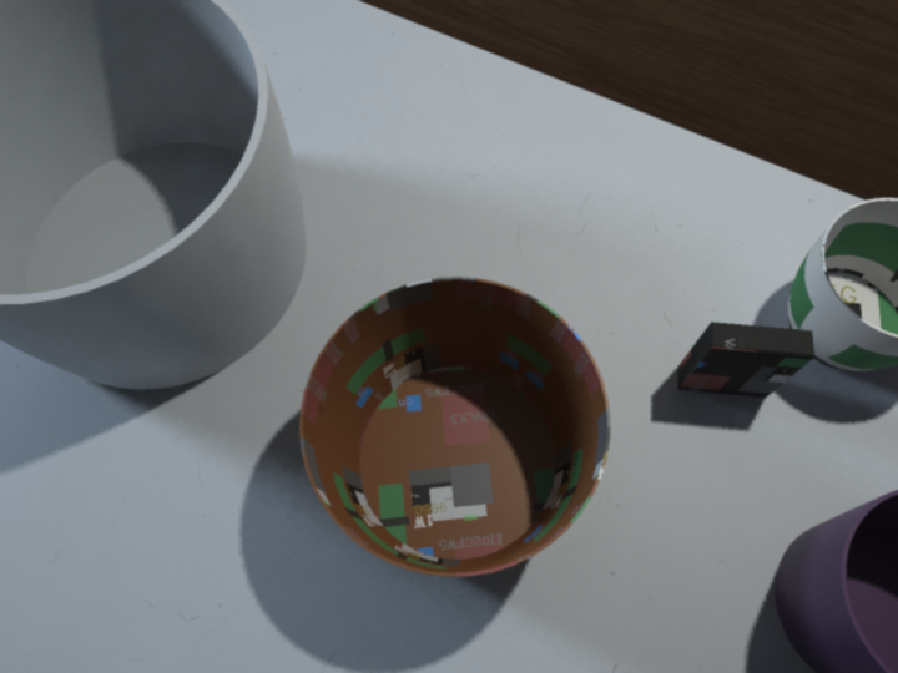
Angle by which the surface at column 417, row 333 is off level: 79°
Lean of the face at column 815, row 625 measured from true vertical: 2°
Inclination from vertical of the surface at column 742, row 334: 90°
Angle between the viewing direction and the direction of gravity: 23°
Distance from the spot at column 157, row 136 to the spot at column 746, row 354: 0.306 m
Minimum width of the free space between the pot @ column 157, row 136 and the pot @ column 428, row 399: 0.046 m
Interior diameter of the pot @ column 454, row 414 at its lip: 0.107 m
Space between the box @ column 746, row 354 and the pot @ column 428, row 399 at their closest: 0.051 m
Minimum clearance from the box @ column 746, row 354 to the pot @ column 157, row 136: 0.176 m
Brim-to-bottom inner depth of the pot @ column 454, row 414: 0.065 m
